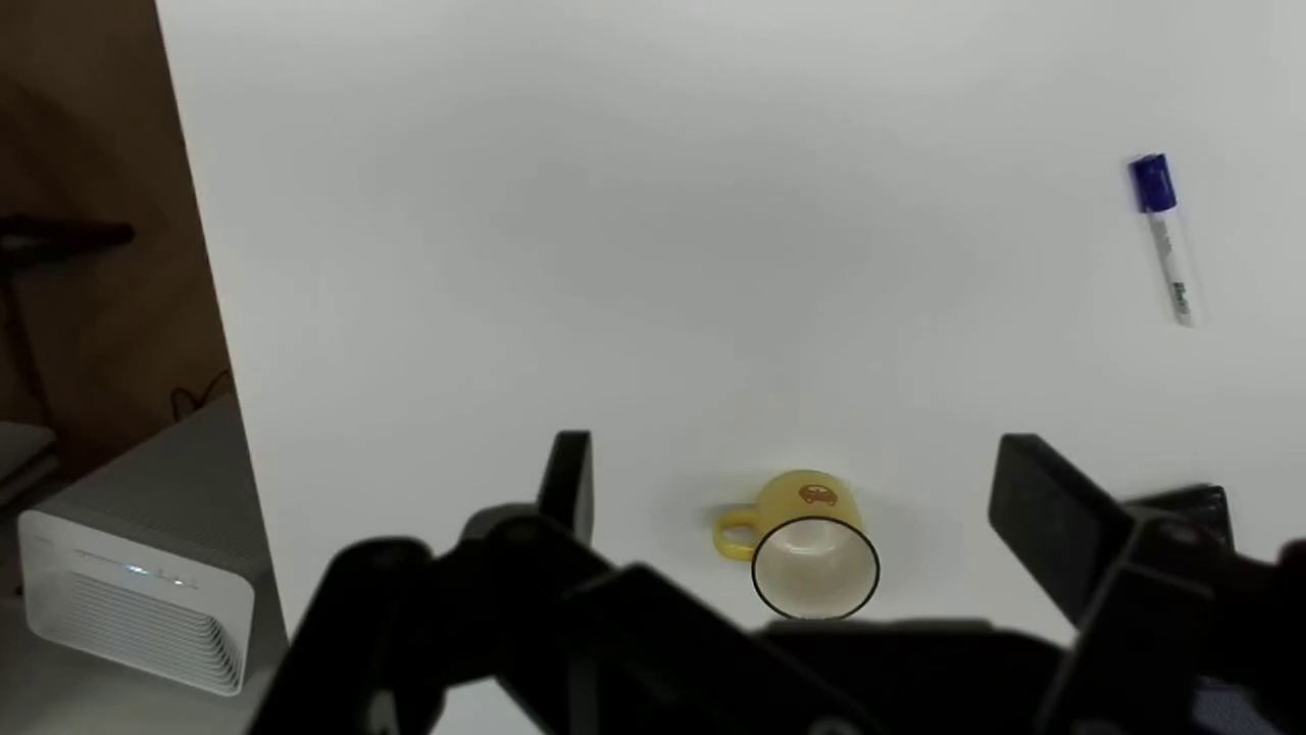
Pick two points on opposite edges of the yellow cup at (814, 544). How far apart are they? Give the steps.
Physical size ≈ 9.9 cm
Edges: (755, 587), (858, 512)
Apparent size = sqrt((858 - 755)^2 + (587 - 512)^2) = 127 px
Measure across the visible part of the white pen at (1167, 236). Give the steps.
Physical size ≈ 13.1 cm
Edges: (1146, 156), (1192, 325)
Apparent size = sqrt((1192 - 1146)^2 + (325 - 156)^2) = 175 px
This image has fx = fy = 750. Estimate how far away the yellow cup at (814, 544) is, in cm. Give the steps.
Depth = focal length * physical size / apparent size = 750 * 9.9 / 127 = 58.5 cm
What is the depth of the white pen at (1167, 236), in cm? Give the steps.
Depth = focal length * physical size / apparent size = 750 * 13.1 / 175 = 56.1 cm
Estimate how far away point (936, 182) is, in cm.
54.0
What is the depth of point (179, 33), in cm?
55.4
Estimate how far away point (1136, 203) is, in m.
0.53
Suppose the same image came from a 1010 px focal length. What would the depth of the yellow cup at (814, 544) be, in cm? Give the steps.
Depth = focal length * physical size / apparent size = 1010 * 9.9 / 127 = 78.7 cm
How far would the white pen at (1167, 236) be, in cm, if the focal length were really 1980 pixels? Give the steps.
Depth = focal length * physical size / apparent size = 1980 * 13.1 / 175 = 148.2 cm
